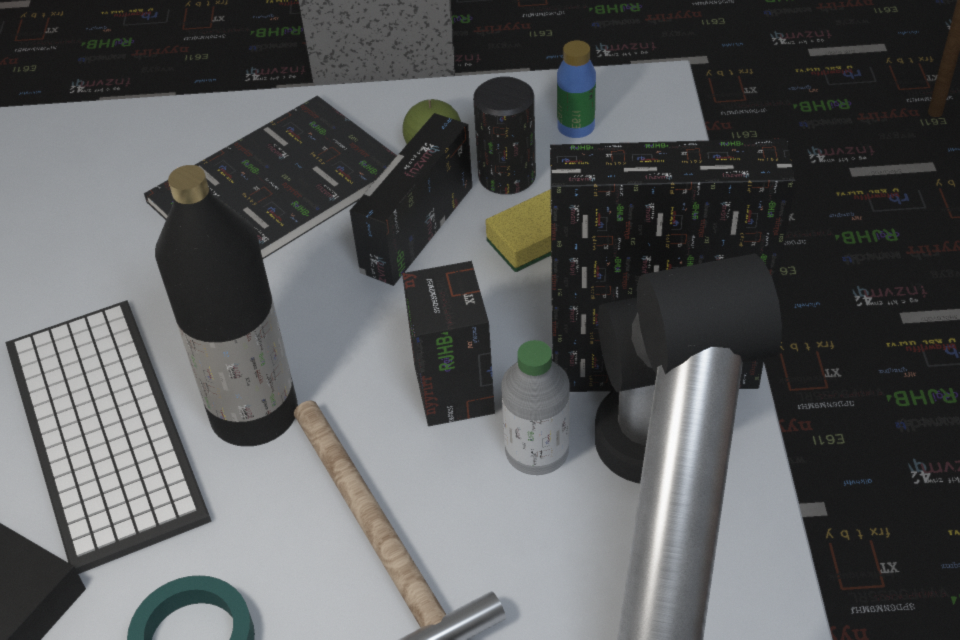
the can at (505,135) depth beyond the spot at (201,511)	0.21 m.
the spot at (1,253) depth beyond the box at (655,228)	0.34 m.
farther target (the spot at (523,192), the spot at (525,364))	The spot at (523,192).
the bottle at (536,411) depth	1.17 m.
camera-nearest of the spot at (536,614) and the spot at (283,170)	The spot at (536,614).
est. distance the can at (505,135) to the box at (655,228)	0.34 m.
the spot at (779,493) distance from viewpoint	1.22 m.
